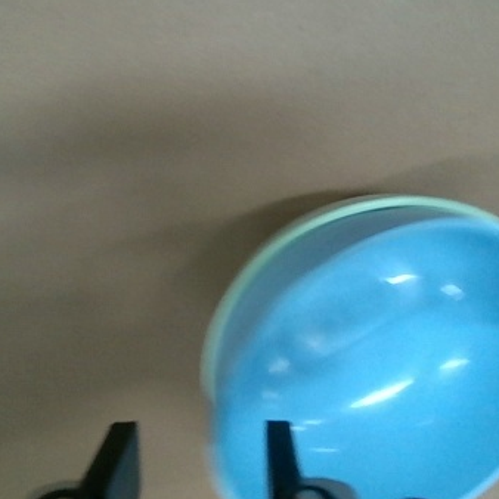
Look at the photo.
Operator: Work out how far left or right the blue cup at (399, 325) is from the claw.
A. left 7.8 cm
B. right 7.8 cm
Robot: B. right 7.8 cm
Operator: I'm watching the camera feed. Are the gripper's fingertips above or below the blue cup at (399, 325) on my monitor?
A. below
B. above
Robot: A. below
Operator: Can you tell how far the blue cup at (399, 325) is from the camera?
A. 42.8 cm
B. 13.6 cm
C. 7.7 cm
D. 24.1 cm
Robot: D. 24.1 cm
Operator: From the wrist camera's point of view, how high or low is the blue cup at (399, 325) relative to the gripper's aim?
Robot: Up 1.8 cm
